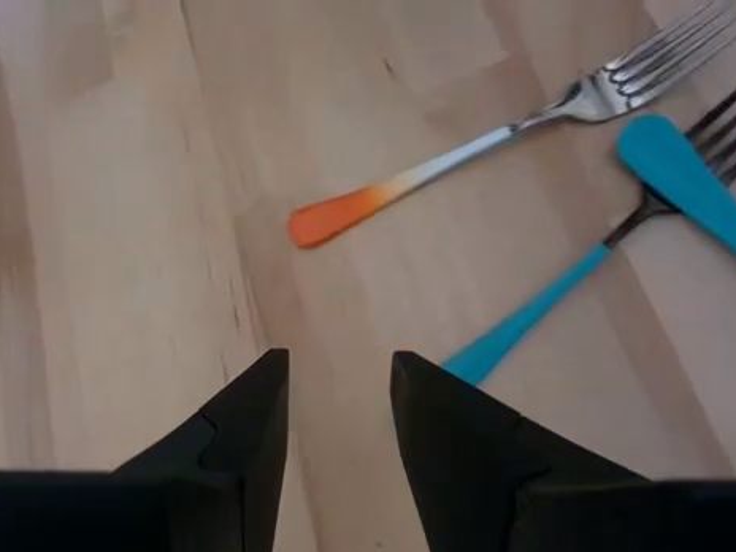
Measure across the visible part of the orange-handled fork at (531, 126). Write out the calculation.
Actual size ≈ 18.2 cm
Edges: (296, 245), (733, 25)
Size in pixels = √((733 - 296)² + (245 - 25)²) = 489 px
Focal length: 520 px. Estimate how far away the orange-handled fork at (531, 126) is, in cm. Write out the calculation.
Depth = focal length · actual size / size in pixels = 520 · 18.2 / 489 = 19.4 cm
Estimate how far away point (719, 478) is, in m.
0.159
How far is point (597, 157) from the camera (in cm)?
19.1
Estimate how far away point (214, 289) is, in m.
0.227
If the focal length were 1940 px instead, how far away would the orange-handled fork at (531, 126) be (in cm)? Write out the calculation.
Depth = focal length · actual size / size in pixels = 1940 · 18.2 / 489 = 72.2 cm
